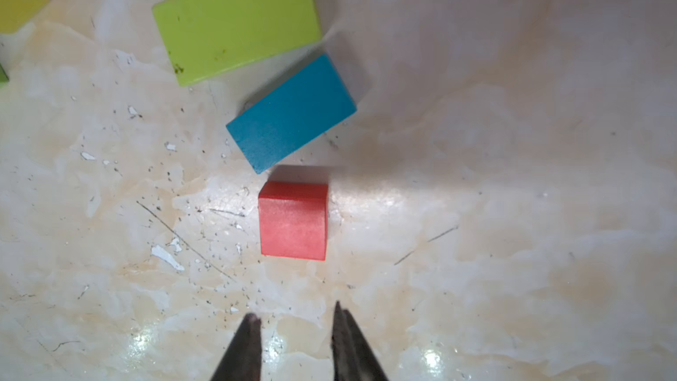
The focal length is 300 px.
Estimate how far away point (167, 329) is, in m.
0.19
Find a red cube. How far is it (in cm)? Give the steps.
Position in the image: (293, 205)
Edges: (259, 219), (326, 222)
Size in pixels = √((326 − 259)² + (222 − 219)²) = 67 px
Physical size ≈ 3.0 cm
Distance from the camera = focal length × physical size / size in pixels = 300 × 3.0 / 67 = 13.4 cm
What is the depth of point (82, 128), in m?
0.15
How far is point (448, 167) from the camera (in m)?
0.13
